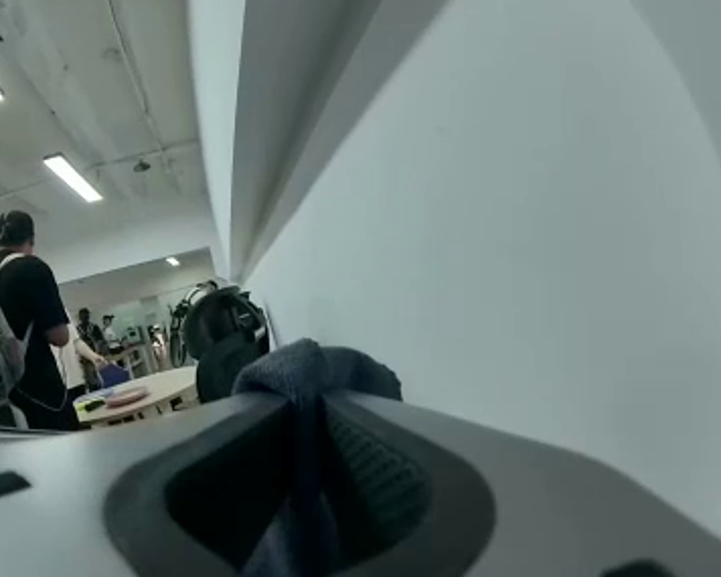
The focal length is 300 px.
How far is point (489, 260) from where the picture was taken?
349 millimetres

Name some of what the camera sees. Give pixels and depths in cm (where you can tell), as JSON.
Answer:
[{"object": "cloth", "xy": [306, 452], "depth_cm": 11.0}, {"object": "backpack", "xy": [3, 320]}]

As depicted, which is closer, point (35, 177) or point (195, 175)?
point (35, 177)

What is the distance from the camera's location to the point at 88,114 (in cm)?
186.4

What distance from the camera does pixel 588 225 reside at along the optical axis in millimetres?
235

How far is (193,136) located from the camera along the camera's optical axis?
2.788m

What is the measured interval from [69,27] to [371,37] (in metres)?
2.483

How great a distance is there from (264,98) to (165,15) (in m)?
1.932

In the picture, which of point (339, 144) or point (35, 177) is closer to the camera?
point (339, 144)

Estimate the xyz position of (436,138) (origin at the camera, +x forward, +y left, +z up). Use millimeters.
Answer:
(345, -97, 179)

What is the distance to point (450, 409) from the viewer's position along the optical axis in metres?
0.520

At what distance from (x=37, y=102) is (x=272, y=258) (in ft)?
8.719

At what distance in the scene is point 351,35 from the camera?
387 millimetres

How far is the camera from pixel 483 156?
301 millimetres

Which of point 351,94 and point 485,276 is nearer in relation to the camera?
point 485,276

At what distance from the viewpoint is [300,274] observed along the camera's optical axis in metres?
1.136

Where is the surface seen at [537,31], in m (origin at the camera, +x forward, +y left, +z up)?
(0.190, -0.160, 0.206)

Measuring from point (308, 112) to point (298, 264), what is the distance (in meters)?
0.592
